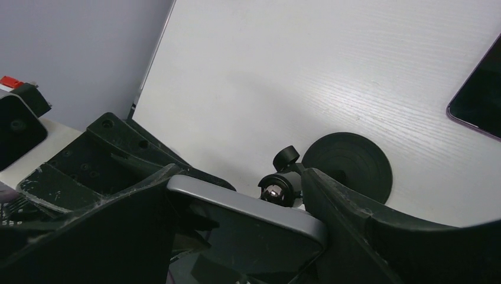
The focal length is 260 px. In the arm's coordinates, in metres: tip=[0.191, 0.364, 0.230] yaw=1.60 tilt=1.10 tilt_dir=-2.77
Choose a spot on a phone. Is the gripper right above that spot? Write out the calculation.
Phone: at (474, 109)
Spot straight below the gripper: (339, 172)
Error right in the picture ≈ 0.140 m
Error up in the picture ≈ 0.066 m
Picture right, in the arm's axes = (cos(yaw), sin(yaw)) = (cos(1.60), sin(1.60)) = (-0.029, 1.000)
Picture up, in the arm's axes = (-sin(yaw), cos(yaw)) = (-1.000, -0.029)
Move = error right × picture right + error up × picture up = 0.140 × (-0.029, 1.000) + 0.066 × (-1.000, -0.029) = (-0.070, 0.138) m
New position = tip + move = (0.191, 0.364) + (-0.070, 0.138) = (0.121, 0.502) m
Length of the move = √((-0.070)² + 0.138²) = 0.155 m
Lined up (within 0.02 m)? 0.155 ≥ 0.02, so no
